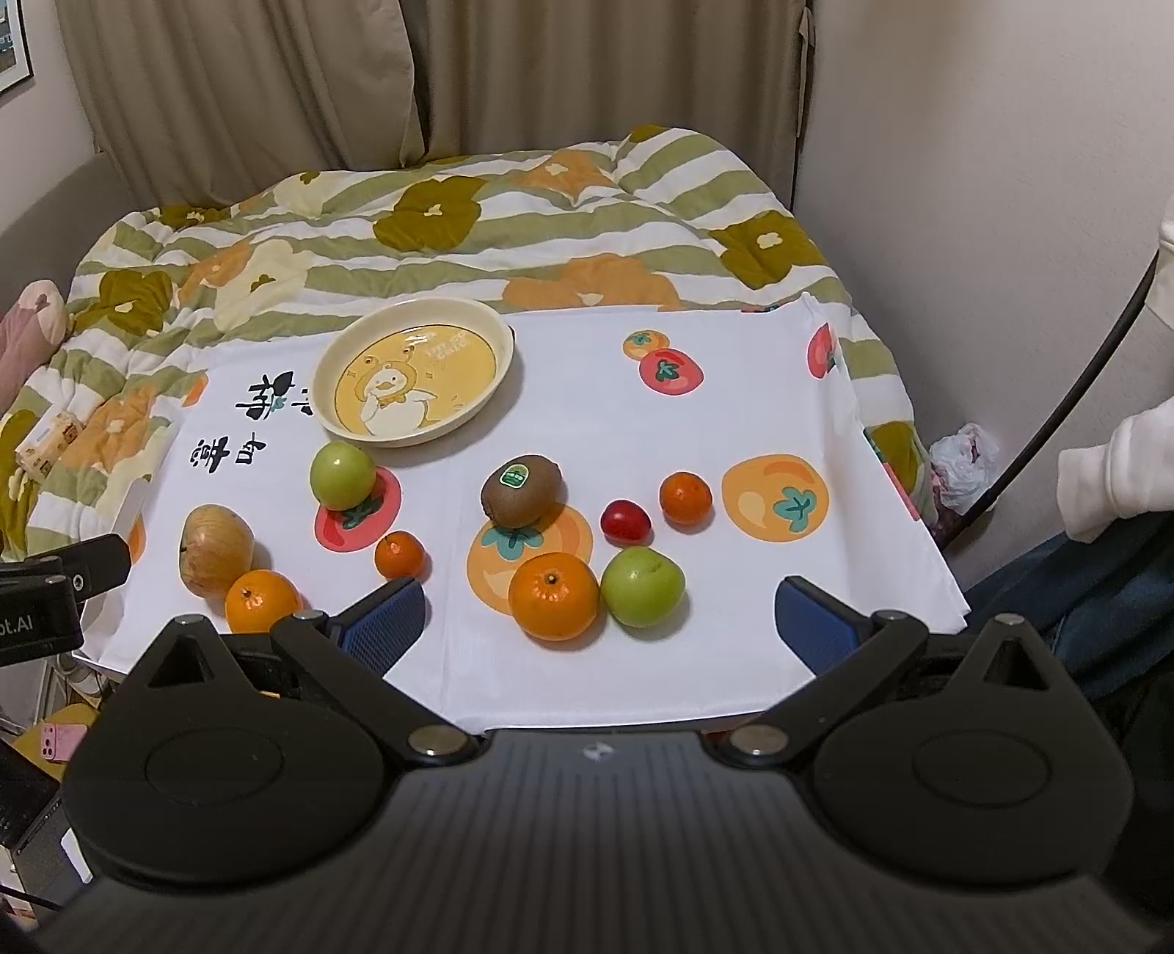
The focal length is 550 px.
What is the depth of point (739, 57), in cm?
116.6
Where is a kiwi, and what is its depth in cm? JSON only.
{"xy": [523, 489], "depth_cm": 38.9}
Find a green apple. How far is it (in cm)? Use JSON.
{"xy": [642, 585], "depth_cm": 33.3}
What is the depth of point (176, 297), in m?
0.98
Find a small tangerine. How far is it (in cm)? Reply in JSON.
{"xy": [686, 500], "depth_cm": 39.1}
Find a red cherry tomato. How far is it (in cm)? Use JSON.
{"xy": [624, 521], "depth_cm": 38.8}
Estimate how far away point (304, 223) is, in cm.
109.2
